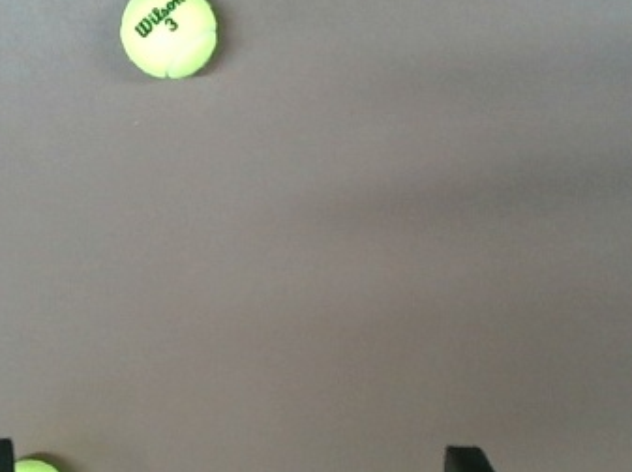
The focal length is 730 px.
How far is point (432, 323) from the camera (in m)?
0.626
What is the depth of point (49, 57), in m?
0.564
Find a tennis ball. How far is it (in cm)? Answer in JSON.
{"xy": [167, 25], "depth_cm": 50.1}
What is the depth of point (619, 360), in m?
0.638
